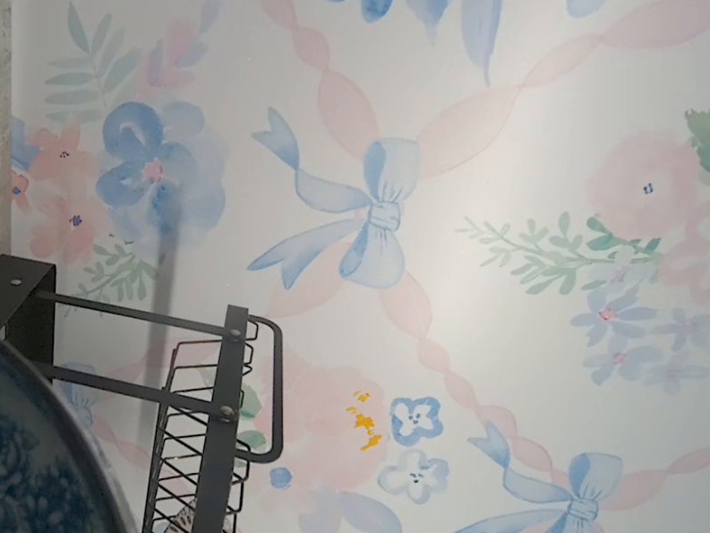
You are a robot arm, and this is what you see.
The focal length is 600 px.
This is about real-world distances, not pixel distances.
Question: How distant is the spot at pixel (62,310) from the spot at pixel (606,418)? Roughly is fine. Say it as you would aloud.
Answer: fifty-eight centimetres

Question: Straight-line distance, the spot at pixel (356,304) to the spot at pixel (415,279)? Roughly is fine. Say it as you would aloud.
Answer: six centimetres

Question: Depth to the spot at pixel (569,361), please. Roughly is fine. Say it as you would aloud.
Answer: seventy-one centimetres

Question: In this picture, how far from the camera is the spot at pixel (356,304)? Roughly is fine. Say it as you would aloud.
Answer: sixty-six centimetres

